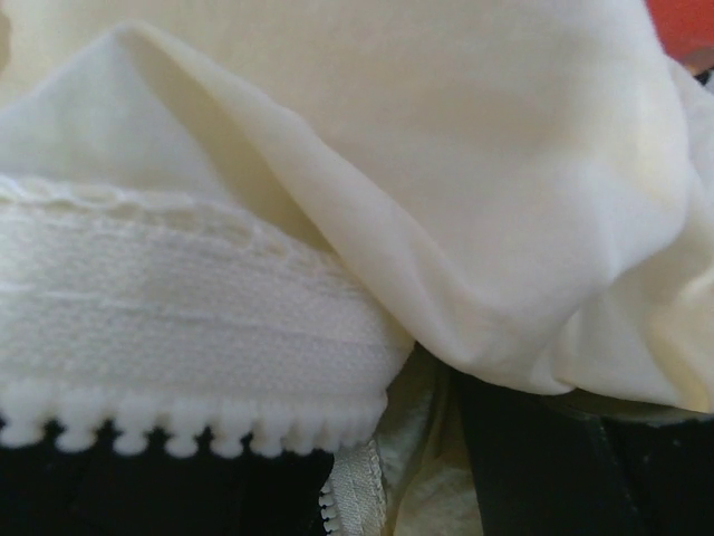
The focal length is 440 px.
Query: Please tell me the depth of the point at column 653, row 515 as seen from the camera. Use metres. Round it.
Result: 0.05
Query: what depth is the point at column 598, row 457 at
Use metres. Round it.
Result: 0.06
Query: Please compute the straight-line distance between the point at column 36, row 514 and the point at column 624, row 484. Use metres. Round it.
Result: 0.07
